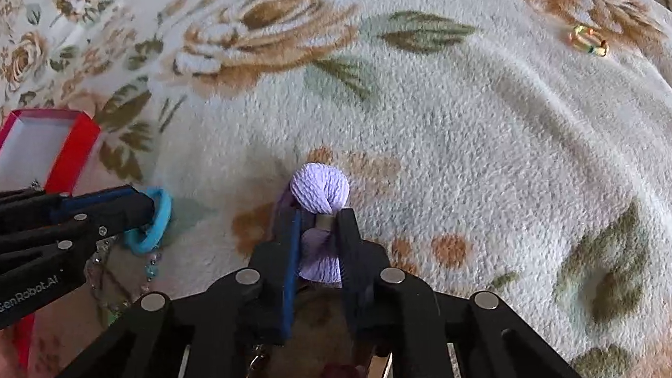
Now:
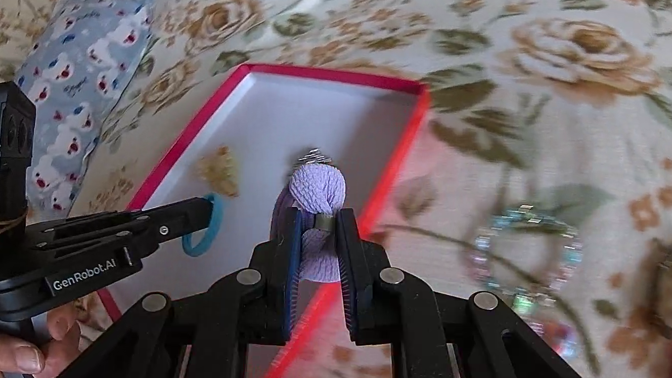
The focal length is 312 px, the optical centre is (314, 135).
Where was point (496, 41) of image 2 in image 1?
[167, 44]
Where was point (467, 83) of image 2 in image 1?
[134, 97]
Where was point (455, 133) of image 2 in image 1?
[111, 152]
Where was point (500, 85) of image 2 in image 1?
[152, 94]
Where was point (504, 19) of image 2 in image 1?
[190, 16]
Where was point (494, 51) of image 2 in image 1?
[162, 57]
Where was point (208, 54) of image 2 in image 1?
[15, 97]
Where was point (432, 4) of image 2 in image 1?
[148, 15]
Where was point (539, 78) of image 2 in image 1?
[188, 76]
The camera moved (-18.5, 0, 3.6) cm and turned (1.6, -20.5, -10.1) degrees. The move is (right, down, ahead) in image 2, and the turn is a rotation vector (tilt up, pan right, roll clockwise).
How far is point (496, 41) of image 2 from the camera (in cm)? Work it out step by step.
Same point in image 1: (167, 44)
Lens distortion: too large to triangulate
Estimated depth: about 24.3 cm
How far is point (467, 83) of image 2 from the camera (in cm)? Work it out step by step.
Same point in image 1: (134, 97)
Lens distortion: too large to triangulate
Estimated depth: about 23.7 cm
